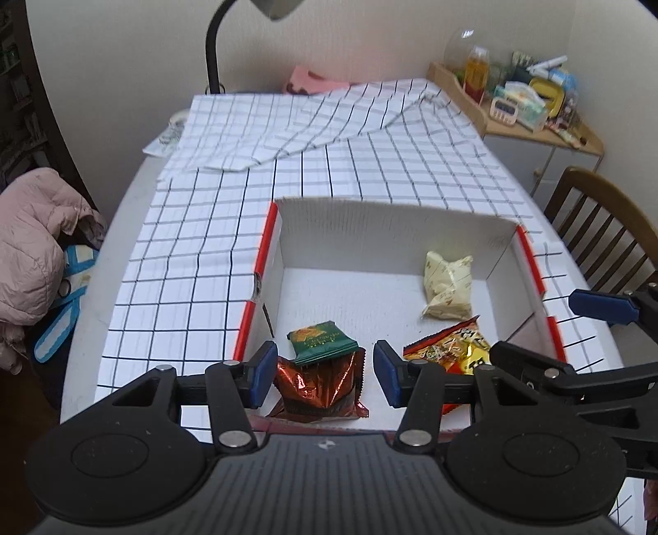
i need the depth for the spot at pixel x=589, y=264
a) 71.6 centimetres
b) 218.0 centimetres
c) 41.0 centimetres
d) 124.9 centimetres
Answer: a
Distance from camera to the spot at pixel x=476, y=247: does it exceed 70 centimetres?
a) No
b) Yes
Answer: a
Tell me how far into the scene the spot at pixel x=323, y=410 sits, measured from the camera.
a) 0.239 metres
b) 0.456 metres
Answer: a
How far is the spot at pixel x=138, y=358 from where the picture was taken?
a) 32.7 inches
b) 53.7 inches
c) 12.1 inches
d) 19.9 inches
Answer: c
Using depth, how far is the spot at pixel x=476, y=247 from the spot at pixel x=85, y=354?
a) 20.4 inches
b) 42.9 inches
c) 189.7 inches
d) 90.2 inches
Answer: a
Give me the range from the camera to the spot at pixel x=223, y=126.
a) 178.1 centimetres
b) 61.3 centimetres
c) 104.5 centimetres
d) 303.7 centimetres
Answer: b
